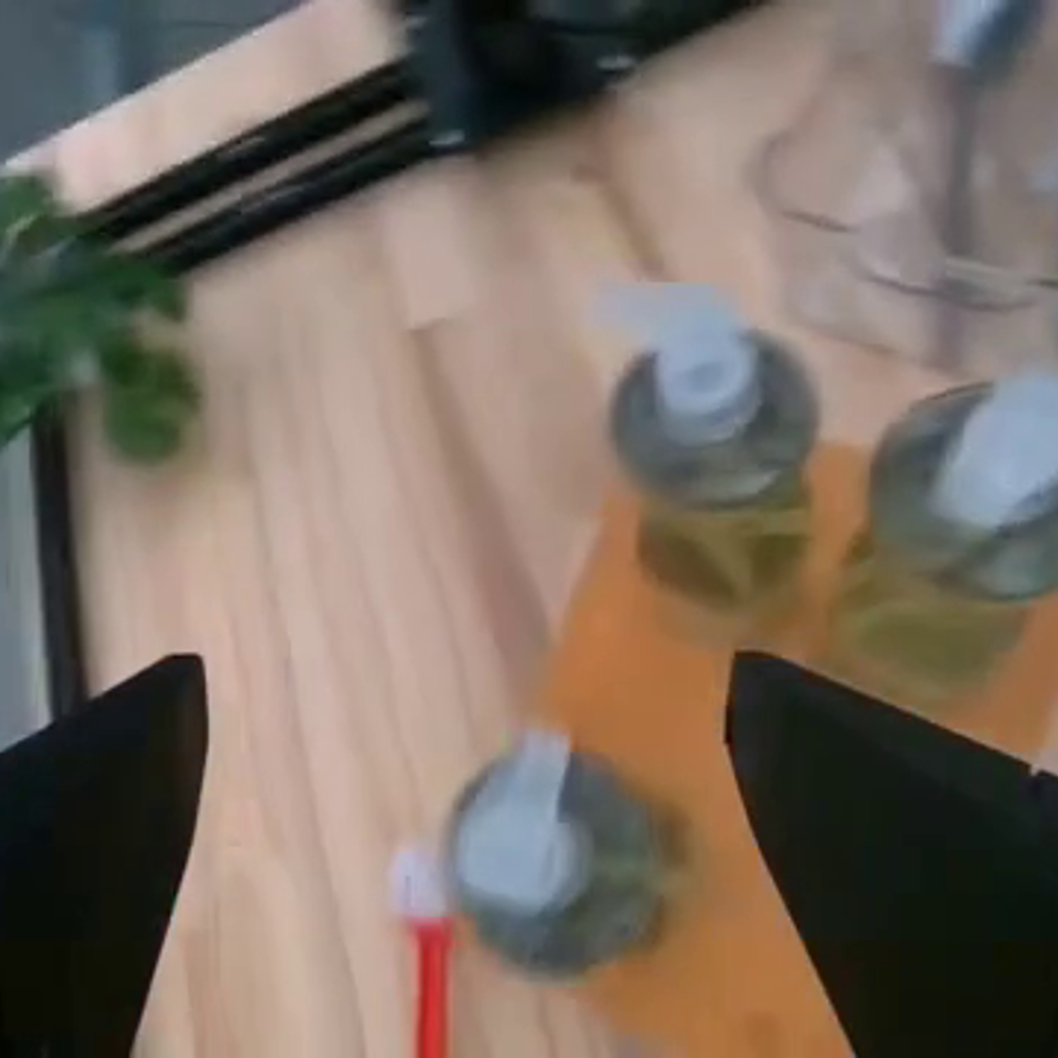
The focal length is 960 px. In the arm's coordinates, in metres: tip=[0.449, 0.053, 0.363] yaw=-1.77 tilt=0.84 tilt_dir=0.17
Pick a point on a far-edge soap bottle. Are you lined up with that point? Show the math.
Far-edge soap bottle: at (712, 401)
Where the gripper would land if it went straight down: (731, 893)
Error right in the picture ~ 0.029 m
Error up in the picture ~ 0.115 m
Picture right, in the arm's axes = (cos(yaw), sin(yaw)) = (cos(-1.77), sin(-1.77)) = (-0.198, -0.980)
Picture up, in the arm's axes = (-sin(yaw), cos(yaw)) = (0.980, -0.198)
Move = error right * picture right + error up * picture up = 0.029 * (-0.198, -0.980) + 0.115 * (0.980, -0.198) = (0.107, -0.051) m
Target = tip + move = (0.449, 0.053) + (0.107, -0.051) = (0.556, 0.002) m
Distance to move = sqrt(0.107**2 + (-0.051)**2) = 0.119 m
Lined up (within 0.02 m)? 0.119 >= 0.02, so no
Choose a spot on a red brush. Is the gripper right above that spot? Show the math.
Red brush: at (430, 950)
Where the gripper would land if it went straight down: (731, 893)
Error right in the picture ~ -0.132 m
Error up in the picture ~ -0.022 m
Picture right, in the arm's axes = (cos(yaw), sin(yaw)) = (cos(-1.77), sin(-1.77)) = (-0.198, -0.980)
Picture up, in the arm's axes = (-sin(yaw), cos(yaw)) = (0.980, -0.198)
Move = error right * picture right + error up * picture up = -0.132 * (-0.198, -0.980) + (-0.022) * (0.980, -0.198) = (0.005, 0.134) m
Target = tip + move = (0.449, 0.053) + (0.005, 0.134) = (0.454, 0.187) m
Distance to move = sqrt(0.005**2 + 0.134**2) = 0.134 m
Lined up (within 0.02 m)? 0.134 >= 0.02, so no
